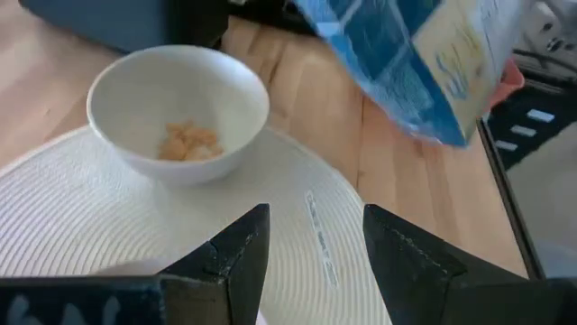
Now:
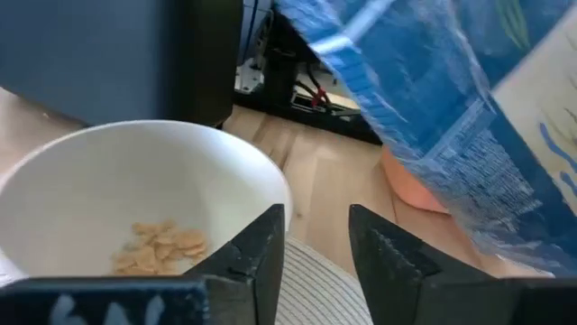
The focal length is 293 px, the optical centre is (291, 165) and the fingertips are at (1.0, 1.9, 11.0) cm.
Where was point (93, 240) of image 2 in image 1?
[144, 134]
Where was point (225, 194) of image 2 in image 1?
[227, 102]
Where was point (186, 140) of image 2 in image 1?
[194, 62]
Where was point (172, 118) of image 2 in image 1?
[180, 42]
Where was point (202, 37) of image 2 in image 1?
out of view
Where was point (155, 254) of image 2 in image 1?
[183, 142]
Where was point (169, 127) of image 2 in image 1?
[180, 52]
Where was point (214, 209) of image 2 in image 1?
[218, 113]
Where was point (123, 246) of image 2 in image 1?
[161, 139]
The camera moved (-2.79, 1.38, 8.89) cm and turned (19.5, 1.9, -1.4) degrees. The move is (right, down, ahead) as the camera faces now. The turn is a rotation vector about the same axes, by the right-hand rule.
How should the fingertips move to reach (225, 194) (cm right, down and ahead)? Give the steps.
Match in image 1: (227, 102)
Lens distortion: small
With the camera's turn undone = (227, 102) rotated by (-19.5, -1.9, 1.4) degrees = (218, 201)
Disparity in x = 218 - 225 = -7 px, too small to triangulate
Depth by eye ≈ 18.9 cm
Right of the camera = (x - centre x) * depth / focal length = (225 - 291) * 18.9 / 293 = -4.3 cm
Down from the camera = (y - centre y) * depth / focal length = (194 - 165) * 18.9 / 293 = 1.9 cm
From the fingertips = (right, down, depth) - fingertips = (-4.3, 1.9, 18.9) - (1.0, 1.9, 11.0) = (-5.3, 0.0, 7.9) cm
If I closed now, would that point be between the fingertips? no
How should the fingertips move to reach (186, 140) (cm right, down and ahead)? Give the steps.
Match in image 1: (194, 62)
Lens distortion: small
With the camera's turn undone = (194, 62) rotated by (-19.5, -1.9, 1.4) degrees = (190, 163)
Disparity in y = 163 - 140 = 23 px
Pixels from centre = 163 - 165 = -2 px
Depth = (focal length * move down - pixels from centre * move ahead) / disparity = (293 * 1.38 - (-2) * 8.89) / 23 = (404.34 - (-17.78)) / 23 = 422.12 / 23 = 18.4 cm
Right of the camera = (x - centre x) * depth / focal length = (186 - 291) * 18.4 / 293 = -6.6 cm
Down from the camera = (y - centre y) * depth / focal length = (140 - 165) * 18.4 / 293 = -1.6 cm
From the fingertips = (right, down, depth) - fingertips = (-6.6, -1.6, 18.4) - (1.0, 1.9, 11.0) = (-7.6, -3.5, 7.4) cm
If I closed now, would that point be between the fingertips? no
